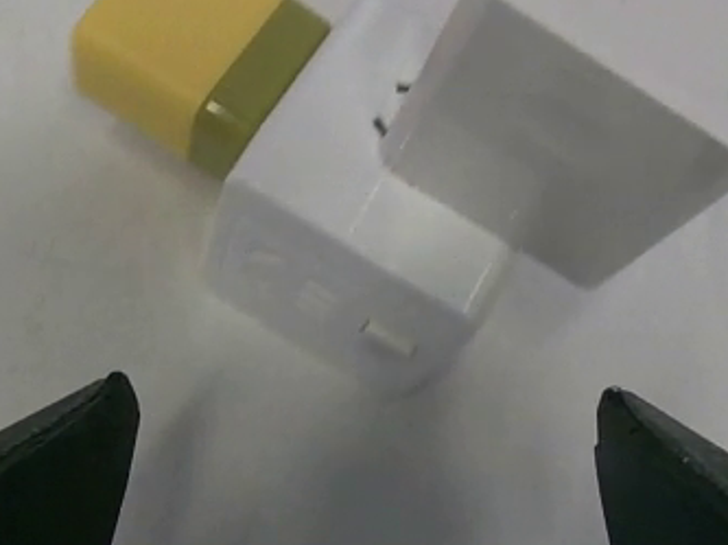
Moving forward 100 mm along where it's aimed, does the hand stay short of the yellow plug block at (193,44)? Nope.
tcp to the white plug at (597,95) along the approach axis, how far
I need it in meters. Roughly 0.027 m ahead of the tips.
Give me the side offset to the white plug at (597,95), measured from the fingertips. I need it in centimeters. 3.6 cm to the right or so.
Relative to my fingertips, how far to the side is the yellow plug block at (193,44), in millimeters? My estimate is 39 mm to the left.
